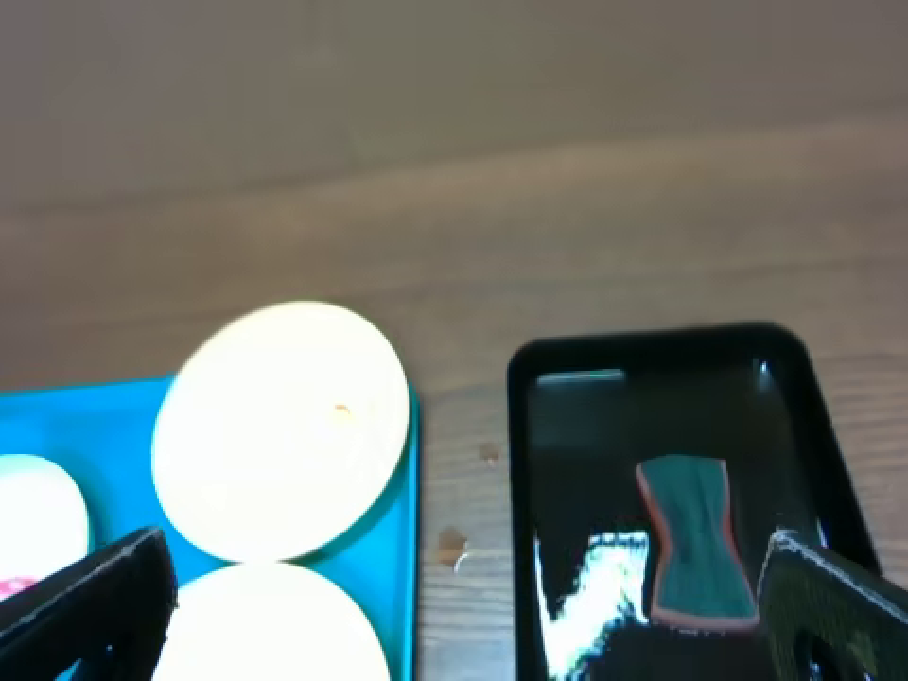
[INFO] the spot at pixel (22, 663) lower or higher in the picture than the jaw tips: lower
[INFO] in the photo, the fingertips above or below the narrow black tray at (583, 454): below
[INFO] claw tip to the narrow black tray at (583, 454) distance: 317 mm
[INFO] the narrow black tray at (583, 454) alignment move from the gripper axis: right by 76 mm, then down by 164 mm
